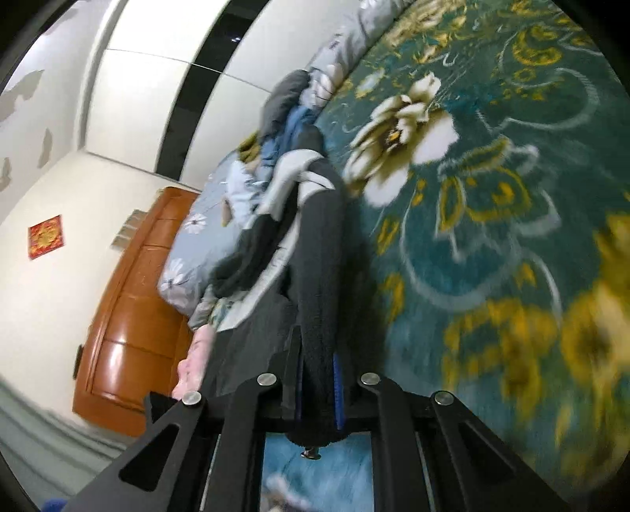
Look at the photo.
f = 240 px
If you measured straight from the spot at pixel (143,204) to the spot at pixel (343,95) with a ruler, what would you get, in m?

1.901

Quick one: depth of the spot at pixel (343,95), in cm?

38.4

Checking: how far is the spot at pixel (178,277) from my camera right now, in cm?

96.4

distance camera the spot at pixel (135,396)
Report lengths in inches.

29.6

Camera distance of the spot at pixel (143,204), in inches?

62.1

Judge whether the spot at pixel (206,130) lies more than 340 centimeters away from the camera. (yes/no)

No.

